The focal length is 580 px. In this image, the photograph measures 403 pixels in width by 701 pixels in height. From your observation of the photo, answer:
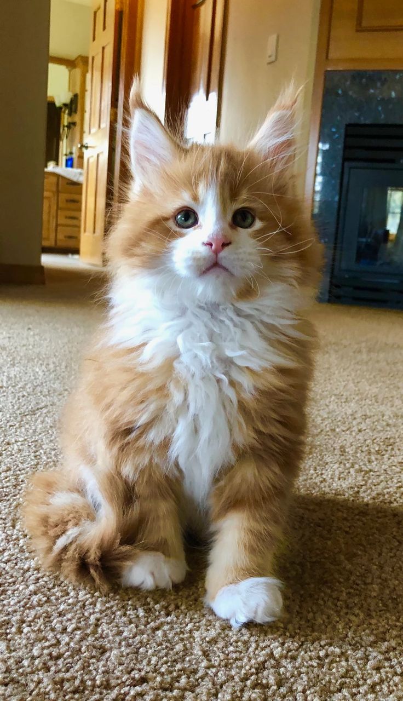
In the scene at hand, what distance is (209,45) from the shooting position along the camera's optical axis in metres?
3.72

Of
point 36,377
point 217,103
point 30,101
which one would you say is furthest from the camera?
point 217,103

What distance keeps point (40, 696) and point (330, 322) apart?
238 cm

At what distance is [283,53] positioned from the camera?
316cm

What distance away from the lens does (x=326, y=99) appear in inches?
126

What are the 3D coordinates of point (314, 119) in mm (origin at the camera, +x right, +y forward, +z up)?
(633, 3244, 1301)

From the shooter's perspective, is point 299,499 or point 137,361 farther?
point 299,499

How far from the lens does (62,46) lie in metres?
7.39

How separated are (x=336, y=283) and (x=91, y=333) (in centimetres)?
184

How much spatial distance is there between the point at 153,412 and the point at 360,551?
35cm

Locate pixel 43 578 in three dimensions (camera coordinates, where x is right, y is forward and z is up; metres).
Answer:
(-0.18, 0.64, -0.25)

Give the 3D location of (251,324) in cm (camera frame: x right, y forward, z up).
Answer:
(6, 73, 3)

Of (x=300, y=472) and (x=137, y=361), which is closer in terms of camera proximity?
(x=137, y=361)

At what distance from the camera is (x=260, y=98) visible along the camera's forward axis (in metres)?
3.28

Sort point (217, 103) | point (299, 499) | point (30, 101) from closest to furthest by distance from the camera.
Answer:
point (299, 499)
point (30, 101)
point (217, 103)

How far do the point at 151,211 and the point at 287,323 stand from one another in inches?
9.1

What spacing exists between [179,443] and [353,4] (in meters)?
3.17

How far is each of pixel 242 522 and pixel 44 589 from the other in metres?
0.23

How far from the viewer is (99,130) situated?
15.7ft

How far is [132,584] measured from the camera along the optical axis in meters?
0.64

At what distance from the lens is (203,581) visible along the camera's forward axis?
26.6 inches

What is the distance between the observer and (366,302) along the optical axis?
343 centimetres

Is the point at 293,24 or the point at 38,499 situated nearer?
the point at 38,499
